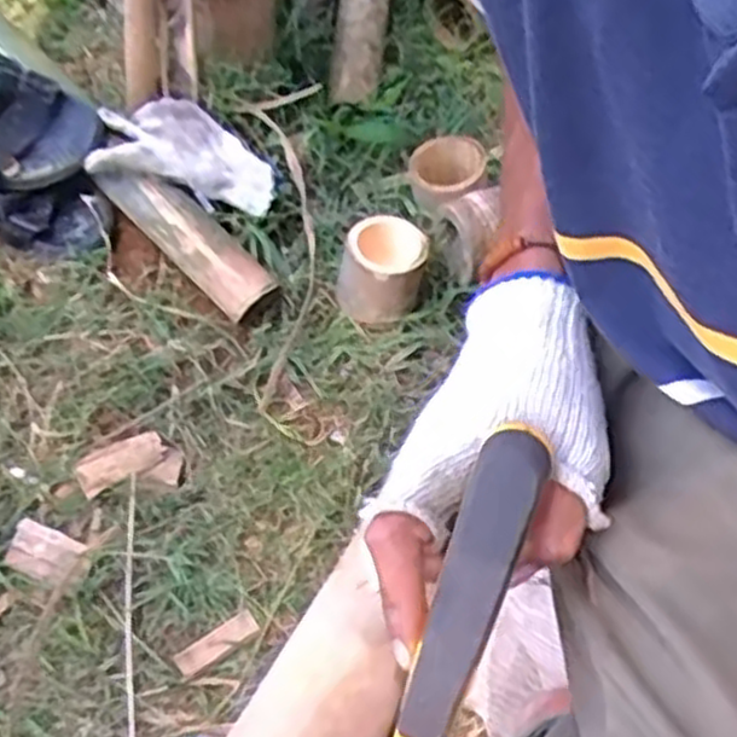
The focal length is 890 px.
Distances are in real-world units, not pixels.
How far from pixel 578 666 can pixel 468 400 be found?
0.11 m

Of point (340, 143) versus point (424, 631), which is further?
point (340, 143)

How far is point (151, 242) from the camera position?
88.2cm

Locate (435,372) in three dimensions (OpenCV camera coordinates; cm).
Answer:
(6.3, 0.4, 84.2)

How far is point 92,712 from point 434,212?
53.4 cm

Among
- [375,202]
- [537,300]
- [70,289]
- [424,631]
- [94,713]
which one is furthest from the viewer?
[375,202]

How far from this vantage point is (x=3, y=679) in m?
0.68

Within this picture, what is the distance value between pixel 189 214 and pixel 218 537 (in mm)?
307

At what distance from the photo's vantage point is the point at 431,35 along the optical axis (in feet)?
3.61

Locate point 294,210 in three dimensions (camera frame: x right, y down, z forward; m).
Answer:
(-0.075, -0.159, 0.894)

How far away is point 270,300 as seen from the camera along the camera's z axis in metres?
0.85

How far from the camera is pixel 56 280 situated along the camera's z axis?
0.84 metres

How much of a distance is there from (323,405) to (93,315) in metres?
0.22

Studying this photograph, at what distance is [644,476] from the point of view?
37.6cm

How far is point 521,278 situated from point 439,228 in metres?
0.49

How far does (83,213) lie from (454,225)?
36.1cm

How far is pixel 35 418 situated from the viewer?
77.7cm

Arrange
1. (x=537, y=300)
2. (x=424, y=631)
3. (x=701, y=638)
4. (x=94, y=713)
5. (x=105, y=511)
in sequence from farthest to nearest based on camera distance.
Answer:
(x=105, y=511)
(x=94, y=713)
(x=537, y=300)
(x=424, y=631)
(x=701, y=638)

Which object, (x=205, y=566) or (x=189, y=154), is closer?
(x=205, y=566)

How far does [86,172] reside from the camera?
0.84 metres

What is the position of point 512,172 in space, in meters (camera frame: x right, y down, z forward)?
(0.073, -0.100, 0.451)

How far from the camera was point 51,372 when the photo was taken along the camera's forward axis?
80.1cm

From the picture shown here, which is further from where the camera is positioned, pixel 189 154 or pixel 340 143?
pixel 340 143
